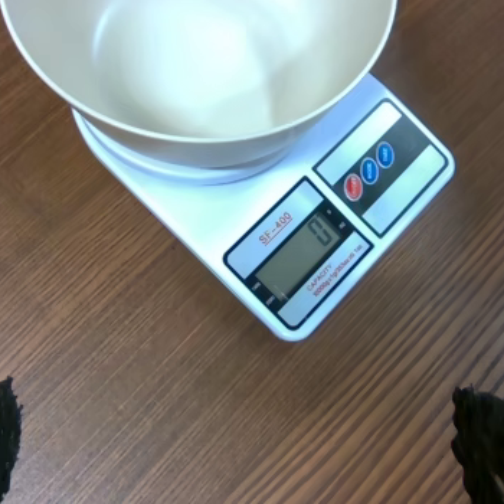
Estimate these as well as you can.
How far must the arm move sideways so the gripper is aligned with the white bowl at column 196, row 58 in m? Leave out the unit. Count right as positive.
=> -0.027
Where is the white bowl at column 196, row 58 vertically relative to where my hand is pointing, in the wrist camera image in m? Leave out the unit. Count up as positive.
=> 0.052
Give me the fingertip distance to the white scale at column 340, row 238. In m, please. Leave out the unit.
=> 0.177
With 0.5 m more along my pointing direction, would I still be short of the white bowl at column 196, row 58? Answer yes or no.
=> No.
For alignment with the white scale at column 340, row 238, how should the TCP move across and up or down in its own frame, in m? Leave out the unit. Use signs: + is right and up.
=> (0.052, -0.038)
